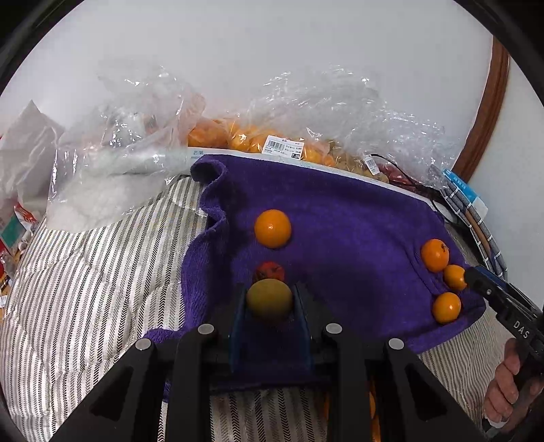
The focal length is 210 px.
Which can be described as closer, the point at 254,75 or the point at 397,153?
the point at 254,75

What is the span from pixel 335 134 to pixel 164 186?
287 millimetres

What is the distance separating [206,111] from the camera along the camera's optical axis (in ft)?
1.002

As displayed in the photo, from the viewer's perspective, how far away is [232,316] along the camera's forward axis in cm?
8.7

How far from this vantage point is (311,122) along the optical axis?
1.034 ft

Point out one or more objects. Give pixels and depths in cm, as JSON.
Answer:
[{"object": "yellow-green fruit", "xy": [269, 301], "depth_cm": 10.6}, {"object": "small red fruit", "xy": [270, 271], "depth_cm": 14.4}, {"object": "orange", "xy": [273, 228], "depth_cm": 16.7}, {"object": "purple towel", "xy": [340, 221], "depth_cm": 23.1}]

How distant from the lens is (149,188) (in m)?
0.211

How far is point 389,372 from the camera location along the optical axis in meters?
0.051

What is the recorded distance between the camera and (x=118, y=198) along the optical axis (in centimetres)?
18.9

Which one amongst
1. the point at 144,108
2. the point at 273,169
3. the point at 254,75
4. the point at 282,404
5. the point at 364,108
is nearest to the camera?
the point at 282,404

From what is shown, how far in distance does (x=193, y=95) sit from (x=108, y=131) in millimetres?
128

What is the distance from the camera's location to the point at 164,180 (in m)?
0.226

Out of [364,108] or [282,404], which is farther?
[364,108]

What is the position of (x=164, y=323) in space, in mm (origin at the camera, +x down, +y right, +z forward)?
(61, -72, 123)

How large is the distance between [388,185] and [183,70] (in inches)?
15.38

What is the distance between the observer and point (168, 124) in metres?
0.188

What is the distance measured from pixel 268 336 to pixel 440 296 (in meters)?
0.188

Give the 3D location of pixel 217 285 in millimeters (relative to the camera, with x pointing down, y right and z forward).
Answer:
(32, -33, 127)
